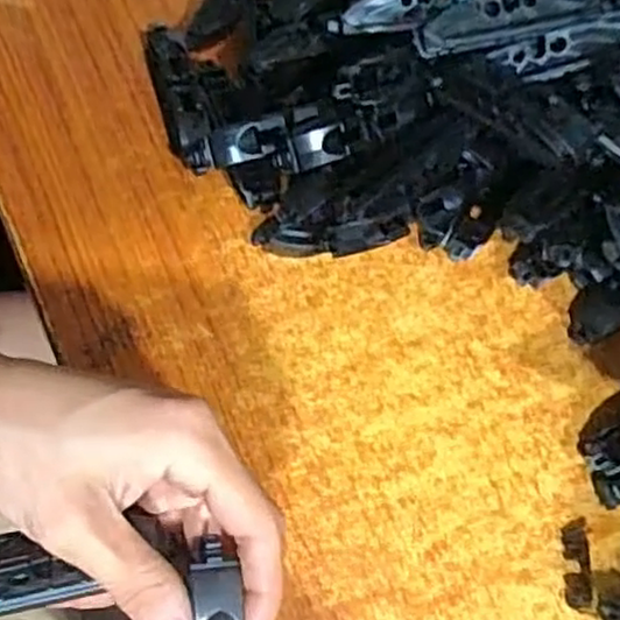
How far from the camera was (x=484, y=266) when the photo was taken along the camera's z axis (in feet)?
1.367

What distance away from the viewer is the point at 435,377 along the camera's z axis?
0.388 m

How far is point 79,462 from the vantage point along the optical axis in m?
0.230

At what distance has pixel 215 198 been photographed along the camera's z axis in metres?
0.401

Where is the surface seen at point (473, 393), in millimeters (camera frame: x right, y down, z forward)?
(74, 39, 389)

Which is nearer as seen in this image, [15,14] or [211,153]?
[211,153]

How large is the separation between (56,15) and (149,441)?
0.282 meters

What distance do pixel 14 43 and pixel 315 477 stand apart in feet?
0.869

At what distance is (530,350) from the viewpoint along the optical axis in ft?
1.330

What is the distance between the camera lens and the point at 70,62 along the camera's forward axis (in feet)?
1.365

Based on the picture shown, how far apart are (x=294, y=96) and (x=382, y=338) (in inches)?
4.73

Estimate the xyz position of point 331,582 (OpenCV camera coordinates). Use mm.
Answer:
(9, 113, 341)

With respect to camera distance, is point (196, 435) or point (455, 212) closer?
point (196, 435)

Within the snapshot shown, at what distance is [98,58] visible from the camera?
1.384 feet

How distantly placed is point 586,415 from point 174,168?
0.226 m

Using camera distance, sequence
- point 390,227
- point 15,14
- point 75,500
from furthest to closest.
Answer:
point 15,14
point 390,227
point 75,500

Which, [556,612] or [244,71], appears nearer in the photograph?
[556,612]

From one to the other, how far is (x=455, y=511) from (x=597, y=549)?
0.063 metres

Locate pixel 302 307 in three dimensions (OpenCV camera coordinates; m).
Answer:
(-0.004, -0.001, 0.389)

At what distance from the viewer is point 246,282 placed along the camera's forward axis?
1.276ft

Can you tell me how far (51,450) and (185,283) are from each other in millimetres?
163

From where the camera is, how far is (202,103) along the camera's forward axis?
40.7 cm

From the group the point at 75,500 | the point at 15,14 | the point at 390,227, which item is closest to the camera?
the point at 75,500
